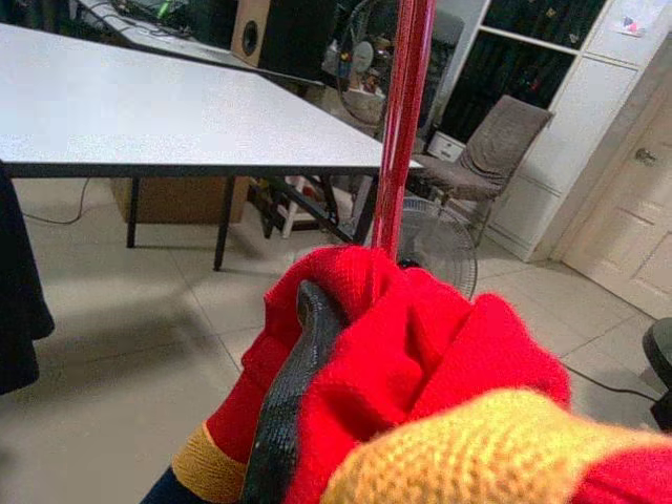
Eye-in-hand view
Question: How far into the scene is the spot at (299, 386), counting from the camera, in centimeters?
Answer: 6.9cm

Question: Estimate the true distance between the spot at (562, 401) and the spot at (377, 282). In centimeters, please.
Answer: 3.6cm

Question: From this vantage point, how far off is the spot at (244, 39), in centimeters?
Answer: 157.6cm

Question: For the log: distance between the spot at (353, 289) and the spot at (365, 442), in centimeters?
Answer: 2.9cm

Question: the spot at (281, 326) or the spot at (365, 442) nearer to camera
Answer: The spot at (365, 442)

Question: Seen from the camera, which is farther off, the spot at (377, 282) or the spot at (562, 401)?
Answer: The spot at (377, 282)

